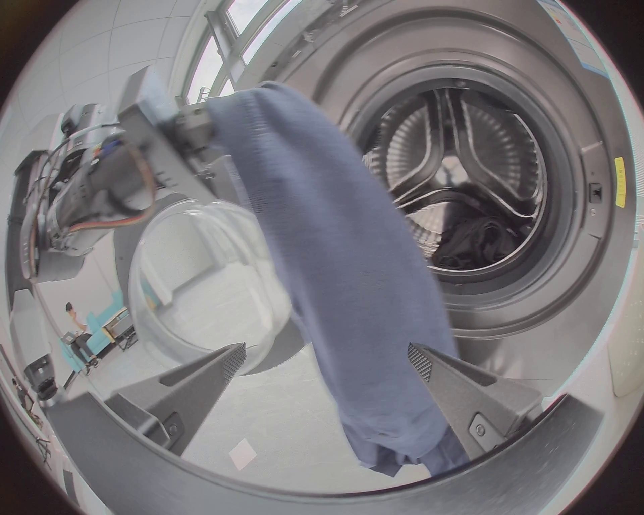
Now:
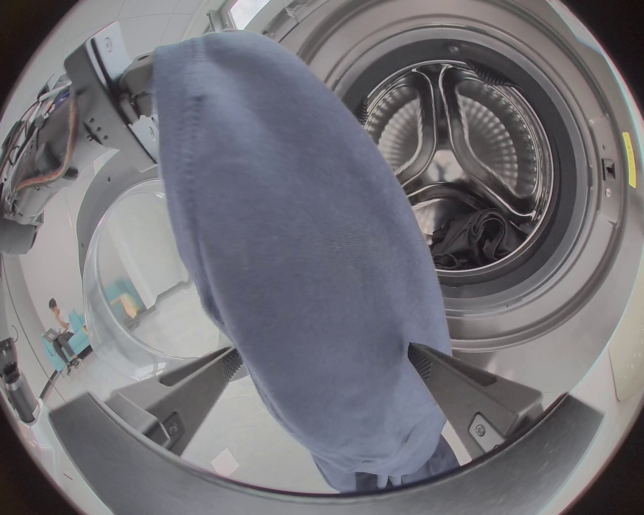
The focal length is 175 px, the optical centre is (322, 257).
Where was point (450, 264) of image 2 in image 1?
[455, 264]
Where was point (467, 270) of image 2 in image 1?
[470, 270]
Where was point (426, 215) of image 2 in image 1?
[435, 213]
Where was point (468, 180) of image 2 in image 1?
[472, 184]
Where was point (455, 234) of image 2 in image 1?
[460, 238]
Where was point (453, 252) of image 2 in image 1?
[459, 253]
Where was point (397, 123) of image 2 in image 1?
[406, 127]
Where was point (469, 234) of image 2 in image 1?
[471, 239]
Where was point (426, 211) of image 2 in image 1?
[435, 210]
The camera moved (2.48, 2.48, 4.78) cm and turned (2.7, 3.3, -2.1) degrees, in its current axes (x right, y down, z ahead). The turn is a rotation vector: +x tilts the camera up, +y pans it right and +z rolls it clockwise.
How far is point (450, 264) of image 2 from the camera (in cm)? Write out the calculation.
Same point in image 1: (455, 264)
Lens distortion: too large to triangulate
Estimated depth ≈ 24.1 cm
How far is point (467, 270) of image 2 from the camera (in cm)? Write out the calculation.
Same point in image 1: (470, 270)
Lens distortion: too large to triangulate
Estimated depth ≈ 21.0 cm
